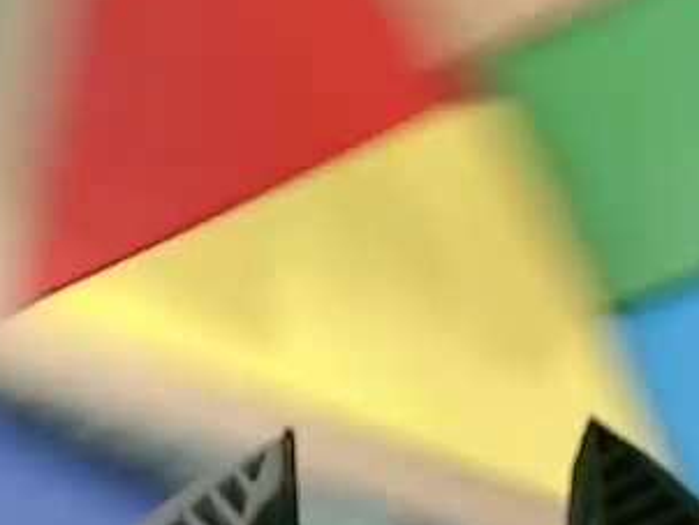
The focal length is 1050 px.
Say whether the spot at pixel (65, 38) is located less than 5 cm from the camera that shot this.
Nope.
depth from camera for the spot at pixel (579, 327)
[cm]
13.5 cm.
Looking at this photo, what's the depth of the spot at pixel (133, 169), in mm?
132 mm.
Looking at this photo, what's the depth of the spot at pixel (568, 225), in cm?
13.0 cm.
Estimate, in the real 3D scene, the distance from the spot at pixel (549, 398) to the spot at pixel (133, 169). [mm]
62 mm.
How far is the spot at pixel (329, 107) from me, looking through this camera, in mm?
127 mm.
